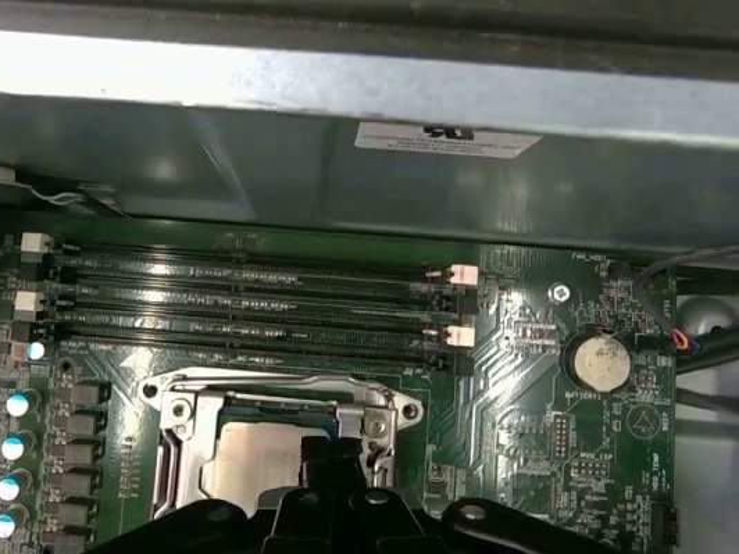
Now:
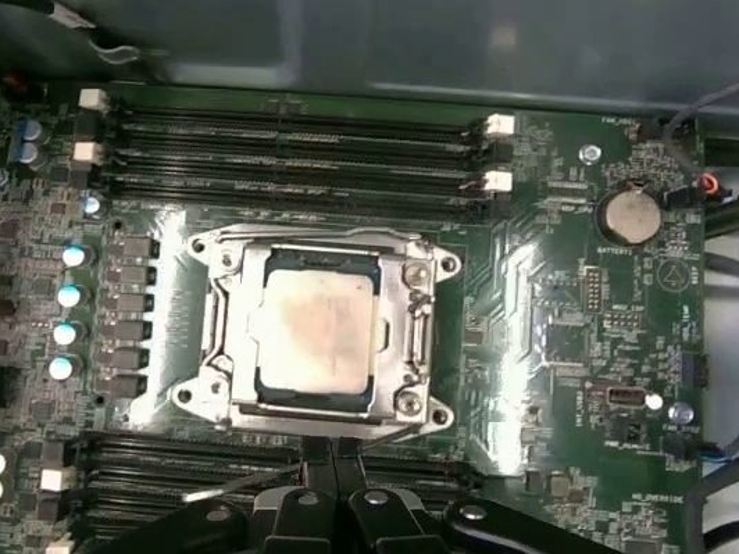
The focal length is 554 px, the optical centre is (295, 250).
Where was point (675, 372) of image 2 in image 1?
[644, 524]
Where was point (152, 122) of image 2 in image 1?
[100, 257]
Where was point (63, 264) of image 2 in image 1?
[7, 411]
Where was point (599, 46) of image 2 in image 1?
[563, 218]
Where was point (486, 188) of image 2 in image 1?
[449, 342]
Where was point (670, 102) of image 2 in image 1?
[643, 244]
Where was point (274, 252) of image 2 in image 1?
[227, 401]
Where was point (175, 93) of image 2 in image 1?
[124, 227]
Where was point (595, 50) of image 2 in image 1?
[559, 220]
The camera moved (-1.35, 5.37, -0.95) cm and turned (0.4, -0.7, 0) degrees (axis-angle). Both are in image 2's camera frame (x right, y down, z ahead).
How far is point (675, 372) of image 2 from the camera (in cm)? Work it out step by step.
Match in image 1: (644, 524)
Lens distortion: small
With the camera's turn undone = (644, 524) rotated by (-0.4, 0.7, 0) degrees = (655, 531)
Disparity in y = 531 − 372 = 159 px
Pixels from centre = 531 − 250 = 281 px
Depth = (focal length × move down − pixels from centre × move ahead) ÷ disparity = (554 × 5.37 − 281 × (-0.95)) ÷ 159 = (2974.98 − (-266.95)) ÷ 159 = 3241.93 ÷ 159 = 20.4 cm
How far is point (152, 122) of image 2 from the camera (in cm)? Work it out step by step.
Match in image 1: (100, 257)
Lens distortion: small
With the camera's turn undone = (100, 257) rotated by (-0.4, 0.7, 0) degrees = (108, 261)
Disparity in y = 261 − 122 = 139 px
Pixels from centre = 261 − 250 = 11 px
Depth = (focal length × move down − pixels from centre × move ahead) ÷ disparity = (554 × 5.37 − 11 × (-0.95)) ÷ 139 = (2974.98 − (-10.45)) ÷ 139 = 2985.43 ÷ 139 = 21.5 cm
